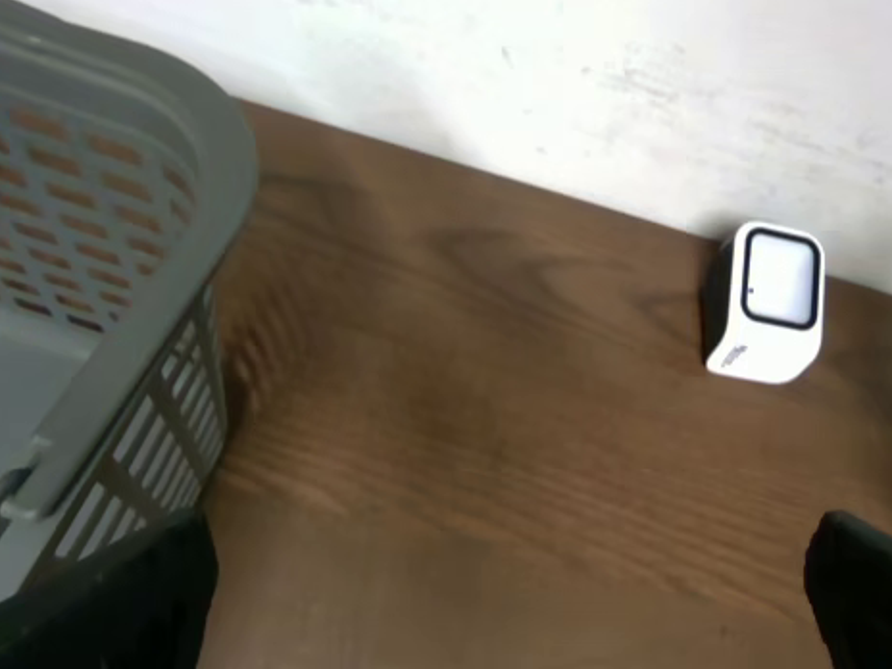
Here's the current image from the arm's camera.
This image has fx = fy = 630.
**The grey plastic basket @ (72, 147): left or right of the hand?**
Left.

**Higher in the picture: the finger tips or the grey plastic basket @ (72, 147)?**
The grey plastic basket @ (72, 147).

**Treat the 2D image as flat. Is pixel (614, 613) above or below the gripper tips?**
Below.

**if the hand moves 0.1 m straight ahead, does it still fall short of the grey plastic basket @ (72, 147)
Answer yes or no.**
Yes.

